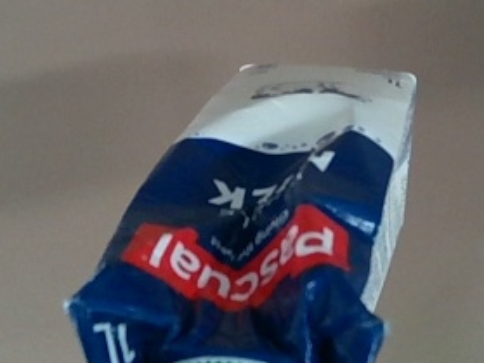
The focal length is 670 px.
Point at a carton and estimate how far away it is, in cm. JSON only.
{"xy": [273, 228], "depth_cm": 13.8}
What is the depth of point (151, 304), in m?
0.116
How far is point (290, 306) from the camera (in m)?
0.117
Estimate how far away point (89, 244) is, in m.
0.549
